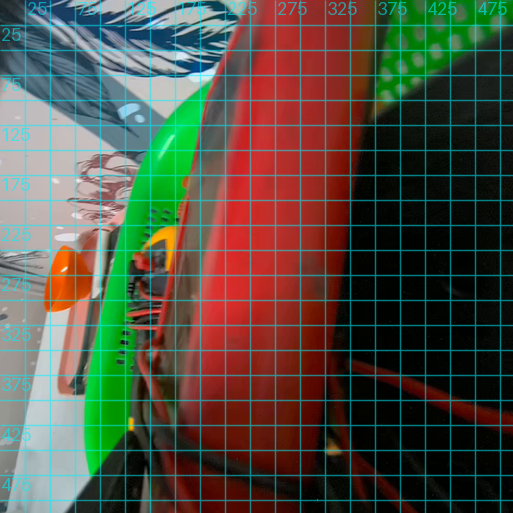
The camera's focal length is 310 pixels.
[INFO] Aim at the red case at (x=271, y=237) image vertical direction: up
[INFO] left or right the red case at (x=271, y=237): right
